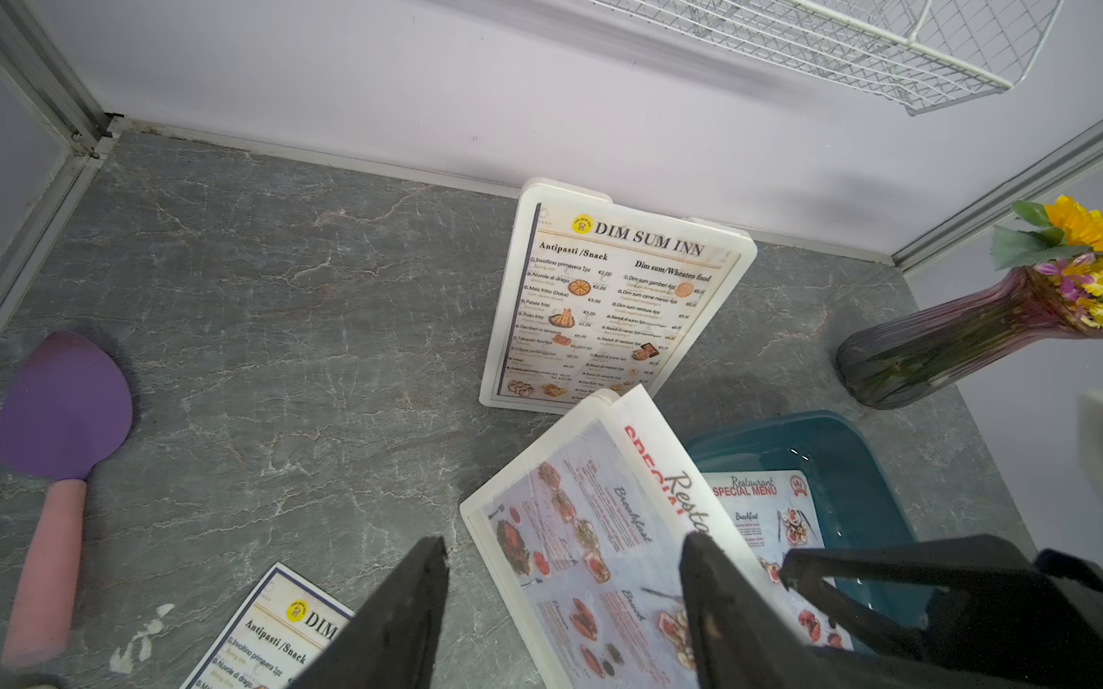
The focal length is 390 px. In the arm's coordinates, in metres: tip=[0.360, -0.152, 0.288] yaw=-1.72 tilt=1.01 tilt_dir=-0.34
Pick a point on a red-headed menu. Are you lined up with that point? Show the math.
Red-headed menu: pixel (663, 471)
Spot straight below the gripper: (461, 567)
Error right in the picture ≈ 0.066 m
Error up in the picture ≈ 0.034 m
Picture right, in the arm's axes = (cos(yaw), sin(yaw)) = (cos(-1.72), sin(-1.72)) = (-0.149, -0.989)
Picture up, in the arm's axes = (-sin(yaw), cos(yaw)) = (0.989, -0.149)
Move = error right · picture right + error up · picture up = 0.066 · (-0.149, -0.989) + 0.034 · (0.989, -0.149) = (0.024, -0.070) m
Target = tip + move = (0.360, -0.152) + (0.024, -0.070) = (0.384, -0.222) m
Length of the move = √(0.024² + (-0.070)²) = 0.074 m
Lined up (within 0.02 m)? 0.074 ≥ 0.02, so no
